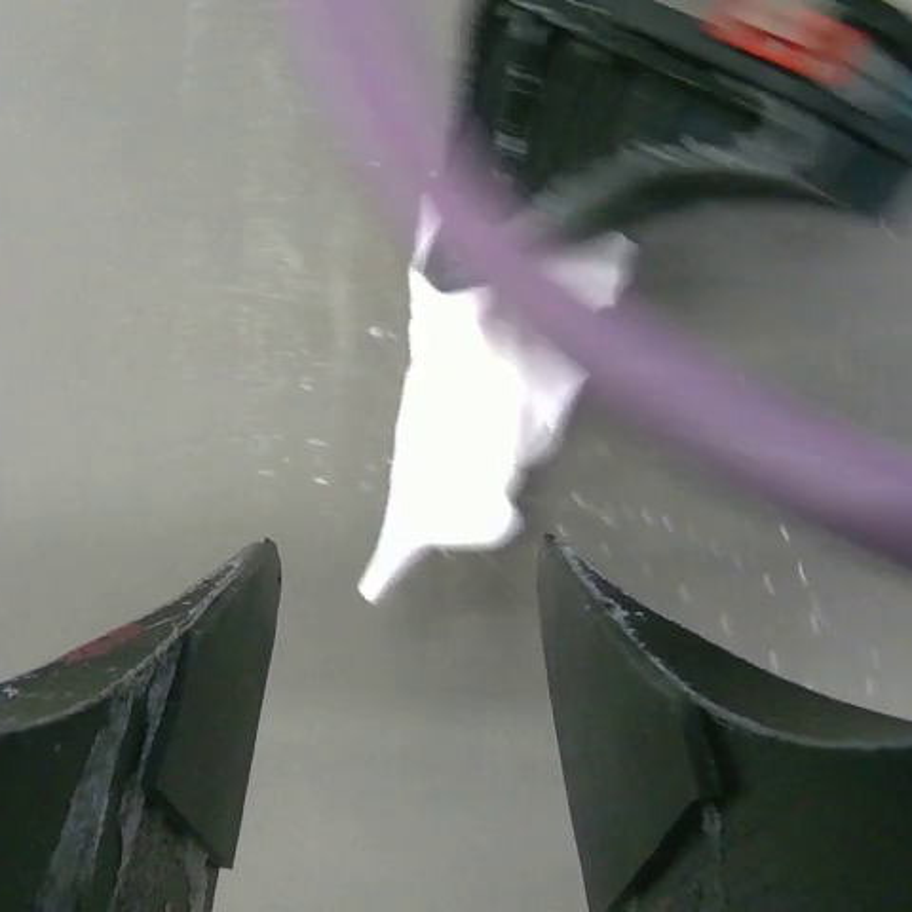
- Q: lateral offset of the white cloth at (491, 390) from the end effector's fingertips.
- Right by 24 mm.
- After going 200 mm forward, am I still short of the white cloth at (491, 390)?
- No.
